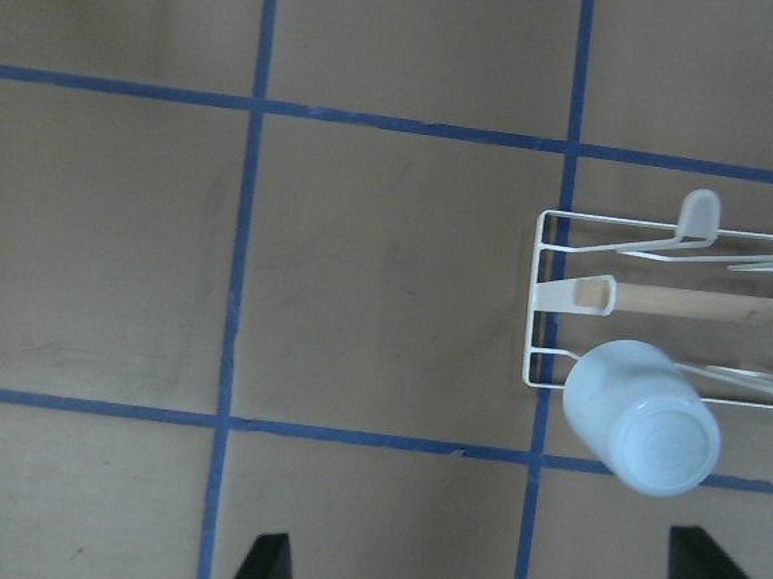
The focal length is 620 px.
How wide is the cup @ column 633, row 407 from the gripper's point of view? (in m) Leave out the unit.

0.065

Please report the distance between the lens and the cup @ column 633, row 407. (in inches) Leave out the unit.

12.7

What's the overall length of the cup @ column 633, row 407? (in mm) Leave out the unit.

99

